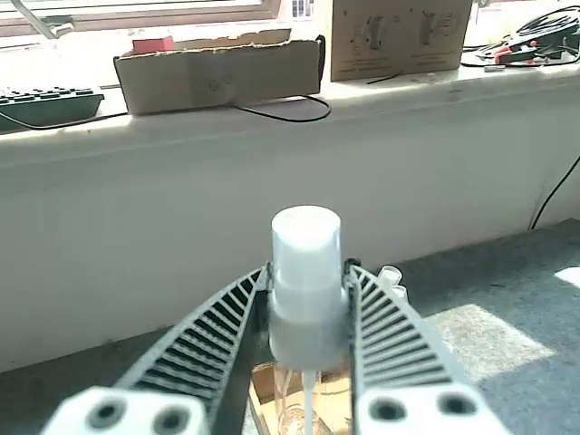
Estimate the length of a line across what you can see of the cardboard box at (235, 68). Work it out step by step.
True size ≈ 17.4 cm
Edges: (121, 84), (318, 58)
Size in pixels = sqrt((318 - 121)^2 + (84 - 58)^2) = 199 px
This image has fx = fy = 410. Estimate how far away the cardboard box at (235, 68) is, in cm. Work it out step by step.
Depth = focal length * true size / size in pixels = 410 * 17.4 / 199 = 35.8 cm
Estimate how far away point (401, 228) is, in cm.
57.2
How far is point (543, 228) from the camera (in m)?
0.668
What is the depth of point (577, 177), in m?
0.643
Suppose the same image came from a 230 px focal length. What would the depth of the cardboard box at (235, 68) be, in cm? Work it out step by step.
Depth = focal length * true size / size in pixels = 230 * 17.4 / 199 = 20.1 cm
